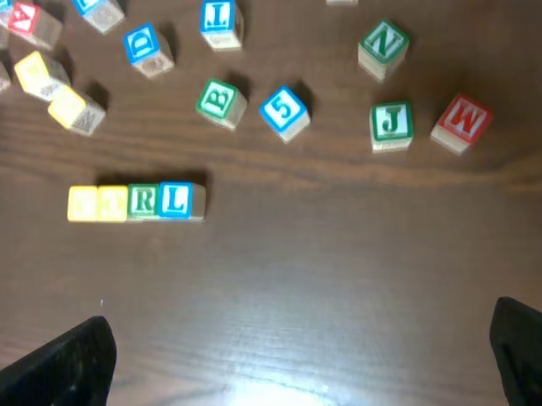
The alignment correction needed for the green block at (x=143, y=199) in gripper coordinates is 13.0 cm to the left and 5.9 cm down.
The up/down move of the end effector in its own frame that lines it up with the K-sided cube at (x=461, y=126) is 0.8 cm up.
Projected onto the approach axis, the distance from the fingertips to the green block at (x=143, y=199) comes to 22.1 cm.
